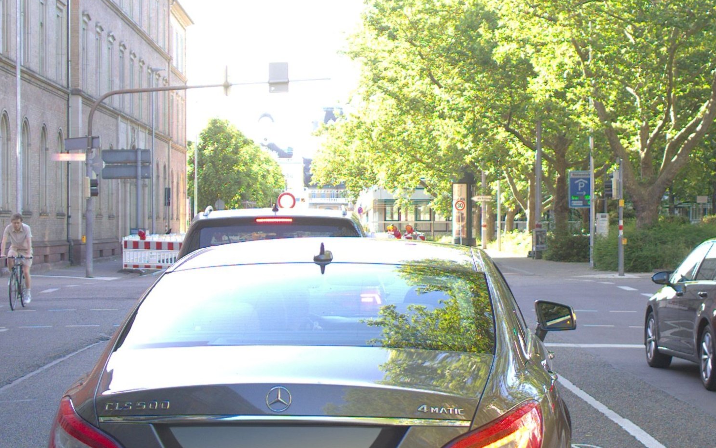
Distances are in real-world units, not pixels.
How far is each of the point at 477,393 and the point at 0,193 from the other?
40394 millimetres

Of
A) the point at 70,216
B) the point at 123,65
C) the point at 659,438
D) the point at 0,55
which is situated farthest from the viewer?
the point at 123,65

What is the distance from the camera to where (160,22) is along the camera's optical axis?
7634 cm

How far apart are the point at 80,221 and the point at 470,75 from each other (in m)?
19.4

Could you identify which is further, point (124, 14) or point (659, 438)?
point (124, 14)

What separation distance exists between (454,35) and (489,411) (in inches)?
2671

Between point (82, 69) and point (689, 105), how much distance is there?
20.4 metres

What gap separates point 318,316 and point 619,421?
5.90 metres

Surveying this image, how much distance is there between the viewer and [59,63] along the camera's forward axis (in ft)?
173

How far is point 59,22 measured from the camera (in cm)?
5277

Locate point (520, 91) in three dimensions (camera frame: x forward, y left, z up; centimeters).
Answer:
(6581, -646, 523)

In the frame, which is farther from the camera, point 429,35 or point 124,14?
point 429,35

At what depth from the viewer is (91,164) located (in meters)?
56.7

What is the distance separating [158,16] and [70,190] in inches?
934

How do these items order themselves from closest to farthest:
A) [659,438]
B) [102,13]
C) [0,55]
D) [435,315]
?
1. [435,315]
2. [659,438]
3. [0,55]
4. [102,13]

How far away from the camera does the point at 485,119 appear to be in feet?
260

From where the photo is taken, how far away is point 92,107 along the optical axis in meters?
56.7

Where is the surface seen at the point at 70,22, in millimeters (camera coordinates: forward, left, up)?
(54109, 9392, 6529)

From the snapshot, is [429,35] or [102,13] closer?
[102,13]

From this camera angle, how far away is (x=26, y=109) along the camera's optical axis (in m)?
46.8

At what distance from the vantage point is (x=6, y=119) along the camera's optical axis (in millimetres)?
44262

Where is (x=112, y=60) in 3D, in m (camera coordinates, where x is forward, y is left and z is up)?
(61.06, 9.05, 5.99)

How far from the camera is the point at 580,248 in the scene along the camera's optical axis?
67.1m
